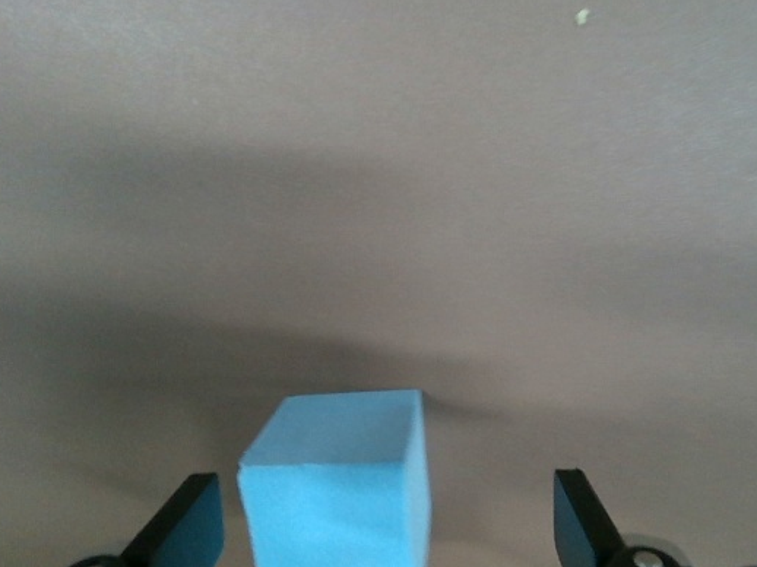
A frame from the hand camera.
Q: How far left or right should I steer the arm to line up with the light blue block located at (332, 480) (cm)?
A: 2.0cm to the left
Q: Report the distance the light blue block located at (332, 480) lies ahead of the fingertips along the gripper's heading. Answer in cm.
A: 2.6cm
